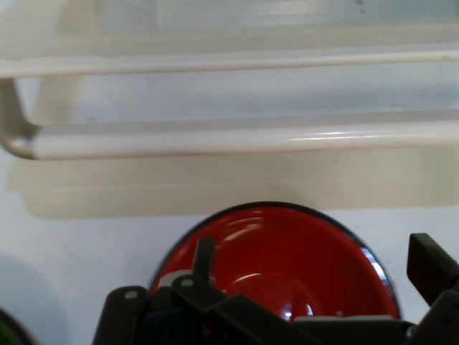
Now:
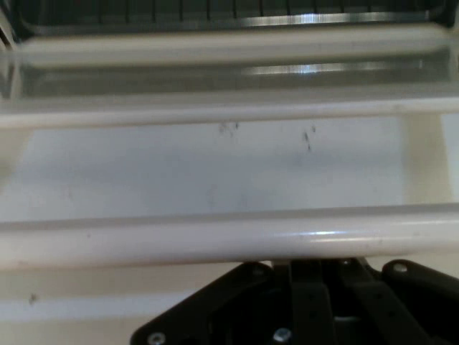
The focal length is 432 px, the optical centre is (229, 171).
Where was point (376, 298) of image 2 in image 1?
on the gripper
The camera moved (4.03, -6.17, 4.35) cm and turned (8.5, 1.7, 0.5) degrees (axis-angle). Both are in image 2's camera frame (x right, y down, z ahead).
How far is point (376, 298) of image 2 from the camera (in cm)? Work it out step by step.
Match in image 1: it moves with the camera, so can't triangulate
Depth ≈ 10.7 cm
